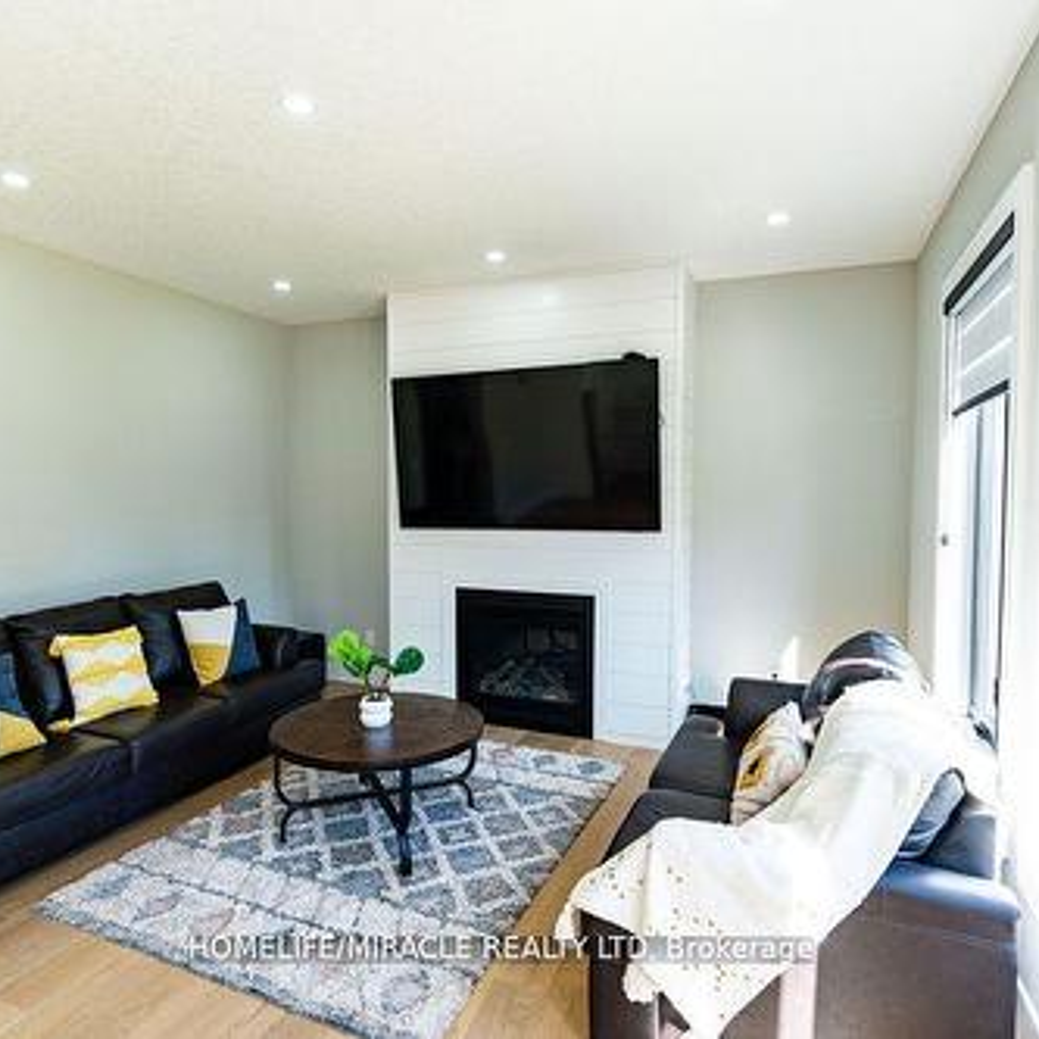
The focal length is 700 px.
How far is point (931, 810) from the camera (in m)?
1.703
